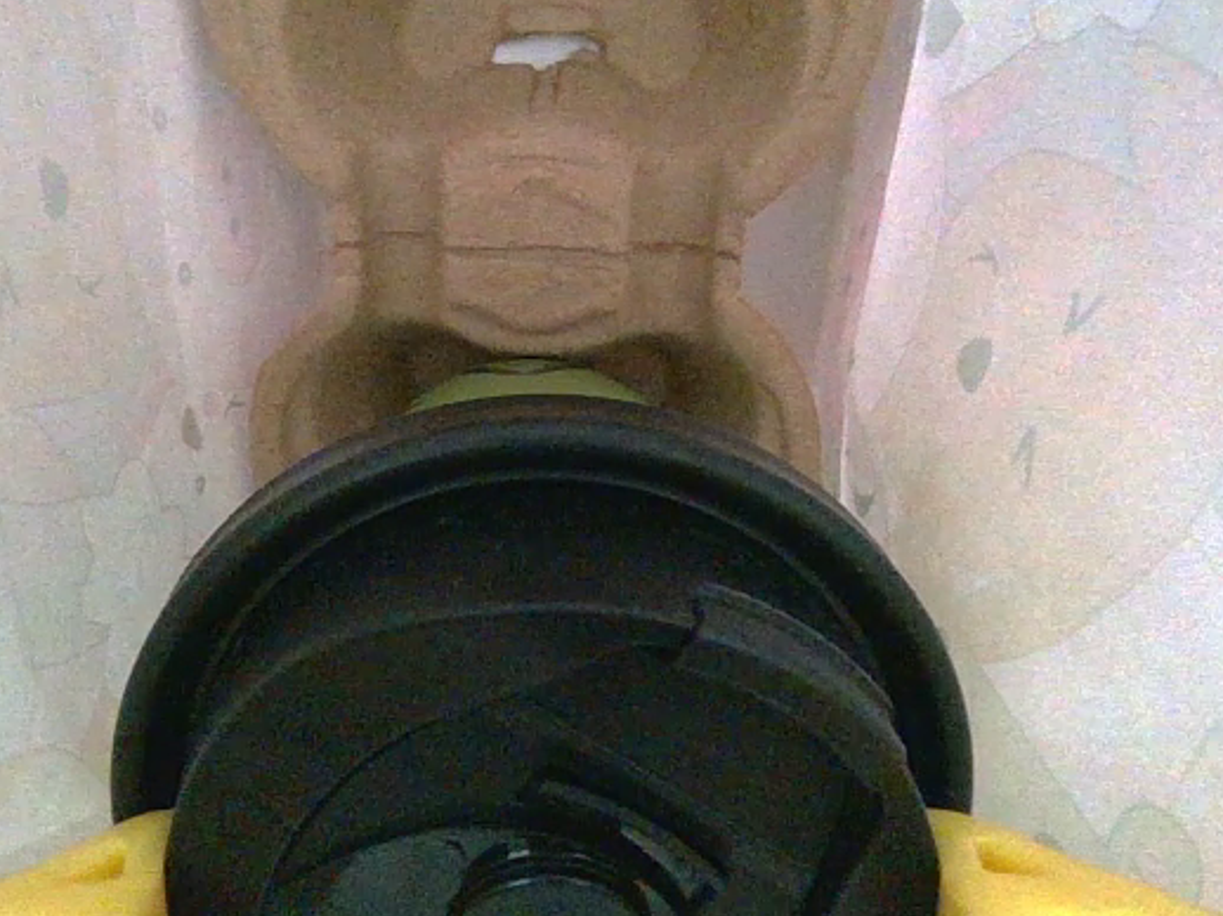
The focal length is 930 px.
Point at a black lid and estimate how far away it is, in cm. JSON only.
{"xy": [546, 723], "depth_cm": 7.0}
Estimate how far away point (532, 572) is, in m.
0.07
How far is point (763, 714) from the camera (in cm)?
7.0
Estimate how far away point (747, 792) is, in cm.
7.2
